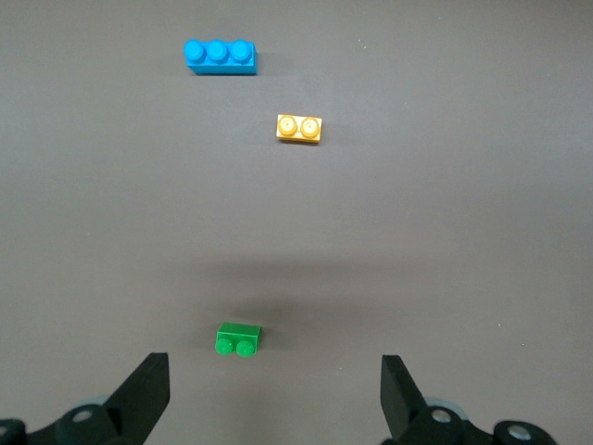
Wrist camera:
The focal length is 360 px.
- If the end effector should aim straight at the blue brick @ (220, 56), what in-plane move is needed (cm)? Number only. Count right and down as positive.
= [-9.5, -26.2]
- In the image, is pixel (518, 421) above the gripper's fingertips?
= no
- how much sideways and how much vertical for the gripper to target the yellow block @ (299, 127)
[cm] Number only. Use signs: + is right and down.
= [1.0, -17.0]
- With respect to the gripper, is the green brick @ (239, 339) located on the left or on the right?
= left
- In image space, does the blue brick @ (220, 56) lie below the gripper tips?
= no
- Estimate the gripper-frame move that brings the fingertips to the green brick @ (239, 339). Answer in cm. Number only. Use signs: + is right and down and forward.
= [-8.1, 14.3, 36.9]
